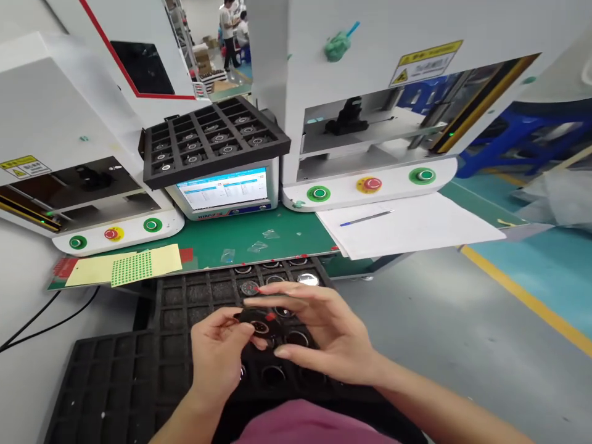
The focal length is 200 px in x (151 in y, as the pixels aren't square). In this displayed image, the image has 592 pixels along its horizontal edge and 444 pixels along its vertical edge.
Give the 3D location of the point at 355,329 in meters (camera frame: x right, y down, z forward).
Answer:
(0.046, 0.123, 0.202)

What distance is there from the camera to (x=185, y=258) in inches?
18.66

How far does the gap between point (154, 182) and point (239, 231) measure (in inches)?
11.62

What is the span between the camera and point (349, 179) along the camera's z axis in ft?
2.02

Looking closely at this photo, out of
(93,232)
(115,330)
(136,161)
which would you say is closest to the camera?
(136,161)

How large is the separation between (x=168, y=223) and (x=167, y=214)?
3.8cm

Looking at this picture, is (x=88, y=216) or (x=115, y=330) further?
(x=115, y=330)

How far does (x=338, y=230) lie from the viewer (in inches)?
23.05

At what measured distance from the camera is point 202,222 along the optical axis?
56.2cm

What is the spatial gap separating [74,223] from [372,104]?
1035mm

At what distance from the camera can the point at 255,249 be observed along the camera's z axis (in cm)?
51.7

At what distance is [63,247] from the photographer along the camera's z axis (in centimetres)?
39.4

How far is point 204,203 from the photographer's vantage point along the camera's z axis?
49.8 centimetres

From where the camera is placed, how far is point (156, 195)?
16.84 inches

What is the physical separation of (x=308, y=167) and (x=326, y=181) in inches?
2.99

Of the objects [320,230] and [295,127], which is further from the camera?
[320,230]

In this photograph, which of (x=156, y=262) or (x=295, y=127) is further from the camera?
(x=156, y=262)

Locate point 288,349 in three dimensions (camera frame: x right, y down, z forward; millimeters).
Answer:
(-6, 137, 170)

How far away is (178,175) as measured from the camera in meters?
0.35

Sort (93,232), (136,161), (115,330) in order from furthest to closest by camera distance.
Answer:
(115,330), (93,232), (136,161)

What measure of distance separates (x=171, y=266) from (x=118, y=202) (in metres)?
0.34

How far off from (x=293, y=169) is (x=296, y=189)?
0.08m

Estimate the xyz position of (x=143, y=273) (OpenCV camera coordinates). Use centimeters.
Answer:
(-39.1, 18.8, 42.9)
